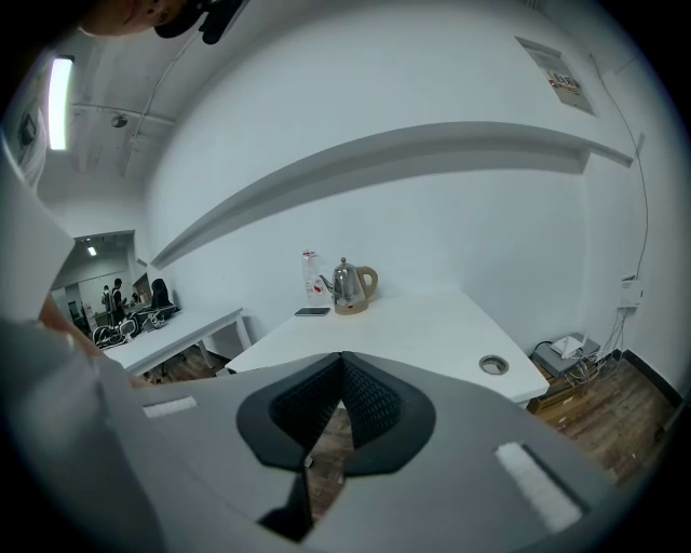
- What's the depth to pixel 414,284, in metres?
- 0.755 metres
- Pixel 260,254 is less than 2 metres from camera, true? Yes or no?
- yes
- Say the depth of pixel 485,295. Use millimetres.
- 659 millimetres
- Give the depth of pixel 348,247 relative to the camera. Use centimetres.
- 81.3 centimetres
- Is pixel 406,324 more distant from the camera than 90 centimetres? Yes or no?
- no
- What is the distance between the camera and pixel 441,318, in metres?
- 0.500 metres
